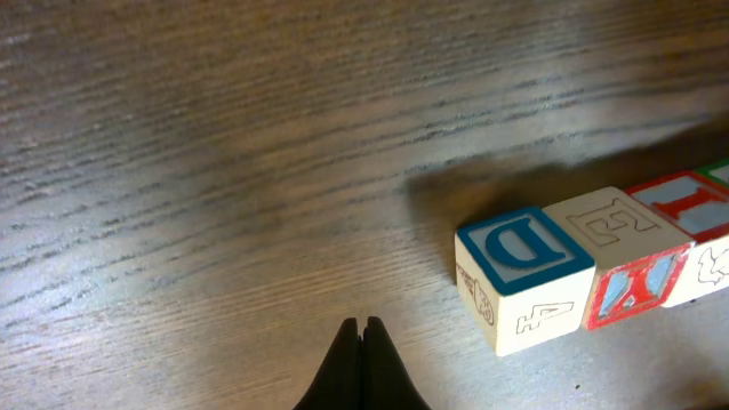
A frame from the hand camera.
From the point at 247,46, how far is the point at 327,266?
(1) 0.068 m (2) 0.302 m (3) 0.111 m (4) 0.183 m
(1)
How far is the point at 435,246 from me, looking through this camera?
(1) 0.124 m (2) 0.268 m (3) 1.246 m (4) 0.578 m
(1)
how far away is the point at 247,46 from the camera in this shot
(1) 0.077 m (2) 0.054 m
(1)
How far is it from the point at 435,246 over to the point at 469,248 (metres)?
0.013 m.
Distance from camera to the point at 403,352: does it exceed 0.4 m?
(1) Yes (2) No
(2)
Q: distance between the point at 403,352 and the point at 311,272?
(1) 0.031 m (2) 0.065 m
(2)
